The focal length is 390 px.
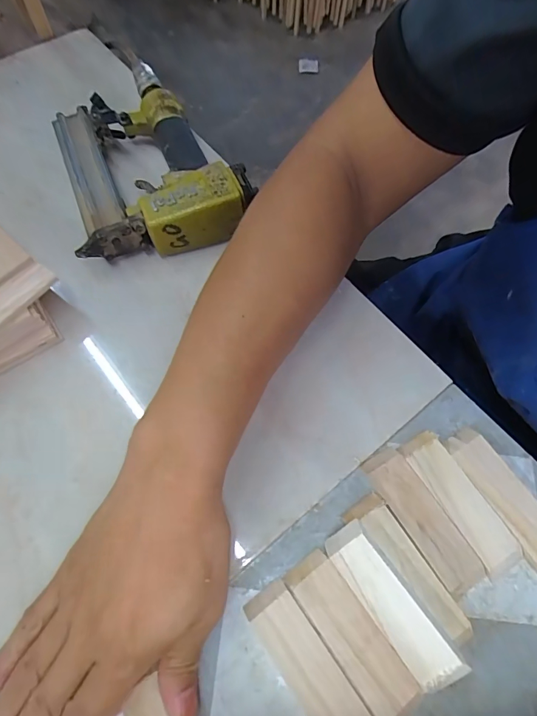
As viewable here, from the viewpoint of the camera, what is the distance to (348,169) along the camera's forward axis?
251mm

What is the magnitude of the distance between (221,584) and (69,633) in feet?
0.282

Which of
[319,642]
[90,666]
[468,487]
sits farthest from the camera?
[468,487]

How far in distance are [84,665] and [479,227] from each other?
1.978 ft

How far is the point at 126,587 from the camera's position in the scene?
20.4cm

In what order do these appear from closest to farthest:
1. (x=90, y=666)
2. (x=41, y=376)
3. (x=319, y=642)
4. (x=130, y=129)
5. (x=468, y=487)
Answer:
(x=90, y=666) < (x=319, y=642) < (x=468, y=487) < (x=41, y=376) < (x=130, y=129)

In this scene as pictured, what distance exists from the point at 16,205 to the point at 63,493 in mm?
276

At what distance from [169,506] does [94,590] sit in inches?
2.48

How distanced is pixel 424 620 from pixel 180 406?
0.190 meters

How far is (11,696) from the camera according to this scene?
212mm

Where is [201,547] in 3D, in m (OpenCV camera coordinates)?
(-0.037, 0.103, 0.212)

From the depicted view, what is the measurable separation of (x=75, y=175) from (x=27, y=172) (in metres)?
0.077

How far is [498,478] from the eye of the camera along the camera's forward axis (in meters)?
0.275

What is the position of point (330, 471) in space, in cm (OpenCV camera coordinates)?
(4.5, 8.2, 28.1)

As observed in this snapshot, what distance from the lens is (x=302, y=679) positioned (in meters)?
0.229

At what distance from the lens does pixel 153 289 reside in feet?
1.127

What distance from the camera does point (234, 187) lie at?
0.319m

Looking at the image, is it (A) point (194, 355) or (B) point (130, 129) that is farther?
(B) point (130, 129)

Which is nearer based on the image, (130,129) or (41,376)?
(41,376)

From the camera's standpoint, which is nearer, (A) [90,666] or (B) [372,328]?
(A) [90,666]

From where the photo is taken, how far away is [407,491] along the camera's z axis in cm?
27.0

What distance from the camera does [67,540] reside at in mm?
258

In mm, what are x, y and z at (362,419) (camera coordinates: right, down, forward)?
(72, 47, 297)
